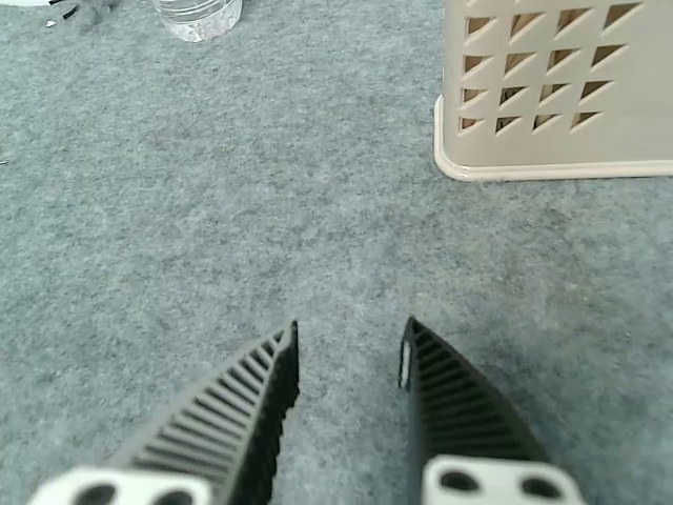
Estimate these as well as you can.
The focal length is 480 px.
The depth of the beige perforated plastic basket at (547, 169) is 21.3 cm.
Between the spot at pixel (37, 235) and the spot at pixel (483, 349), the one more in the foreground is the spot at pixel (483, 349).
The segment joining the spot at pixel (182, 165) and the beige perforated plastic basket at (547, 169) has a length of 17.3 cm.
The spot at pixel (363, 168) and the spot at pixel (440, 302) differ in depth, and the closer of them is the spot at pixel (440, 302).
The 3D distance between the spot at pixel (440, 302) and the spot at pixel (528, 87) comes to 9.0 cm.
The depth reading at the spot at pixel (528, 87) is 18.7 cm.
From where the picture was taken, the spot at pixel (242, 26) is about 30.7 cm away.
